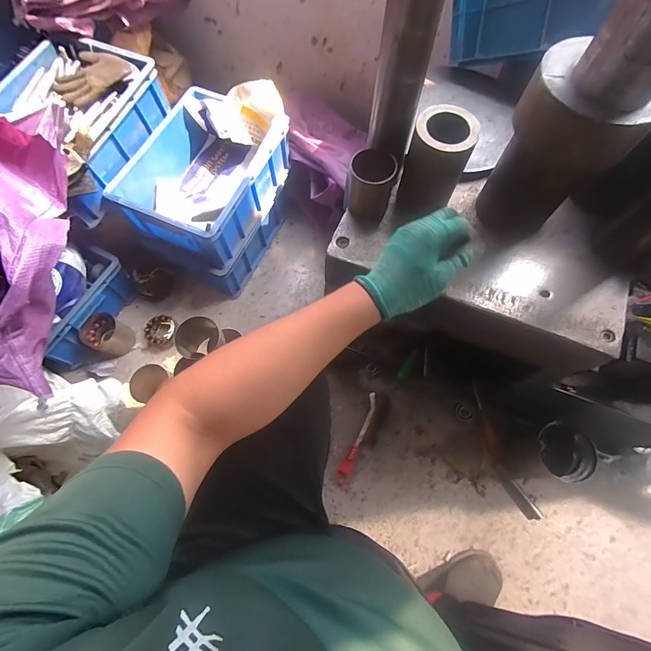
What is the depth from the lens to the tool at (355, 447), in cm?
88.9
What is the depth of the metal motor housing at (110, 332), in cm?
96.9
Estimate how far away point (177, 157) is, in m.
0.865
